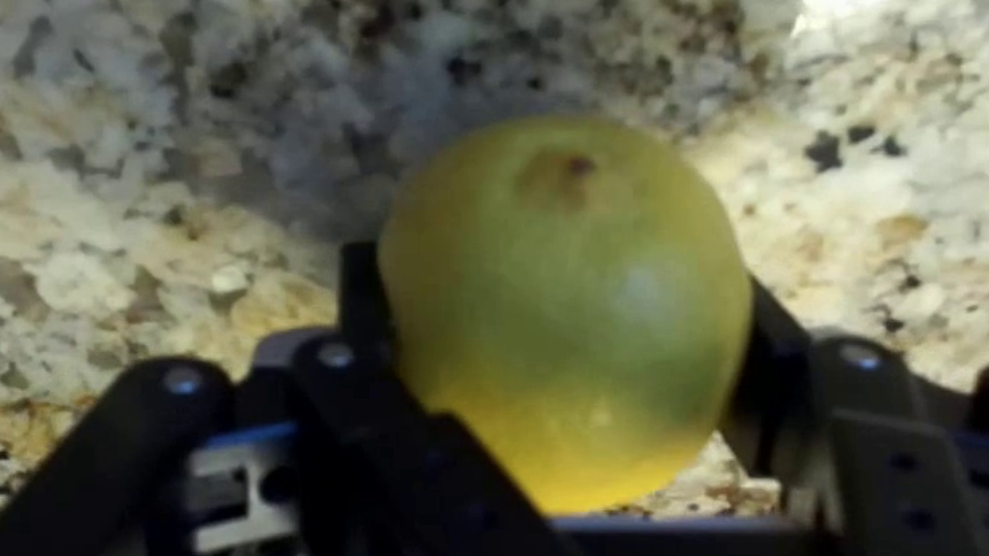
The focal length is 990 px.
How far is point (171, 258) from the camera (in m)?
0.186
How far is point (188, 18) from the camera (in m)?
0.156
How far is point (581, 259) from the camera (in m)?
0.126
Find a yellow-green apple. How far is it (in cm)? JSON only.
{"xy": [567, 316], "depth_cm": 12.5}
